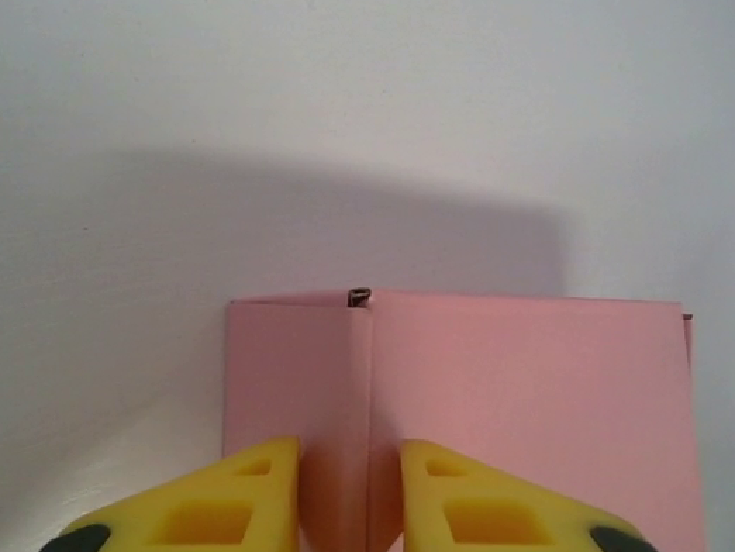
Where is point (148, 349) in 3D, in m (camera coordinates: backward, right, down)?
(-0.108, -0.044, 0.015)

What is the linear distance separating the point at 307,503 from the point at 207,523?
2.0 cm

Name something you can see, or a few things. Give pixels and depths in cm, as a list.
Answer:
- paper box (534, 403): 11.2 cm

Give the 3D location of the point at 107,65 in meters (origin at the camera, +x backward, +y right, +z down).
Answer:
(-0.103, -0.050, -0.041)

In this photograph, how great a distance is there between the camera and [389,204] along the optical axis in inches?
6.24

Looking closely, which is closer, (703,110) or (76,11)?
(76,11)

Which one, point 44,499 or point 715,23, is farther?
point 715,23

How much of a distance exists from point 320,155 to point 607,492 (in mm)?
105

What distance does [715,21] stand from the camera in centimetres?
41.0

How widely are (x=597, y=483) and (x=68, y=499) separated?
0.109 meters

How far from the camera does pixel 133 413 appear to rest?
0.106 metres

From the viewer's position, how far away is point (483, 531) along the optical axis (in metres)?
0.074

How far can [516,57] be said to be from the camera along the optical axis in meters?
0.210

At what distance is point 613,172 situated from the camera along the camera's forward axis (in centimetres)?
27.1

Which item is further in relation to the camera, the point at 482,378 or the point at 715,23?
the point at 715,23

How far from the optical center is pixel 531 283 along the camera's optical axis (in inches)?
8.44

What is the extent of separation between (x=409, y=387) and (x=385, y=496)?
0.016 meters

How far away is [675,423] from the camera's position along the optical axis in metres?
0.156
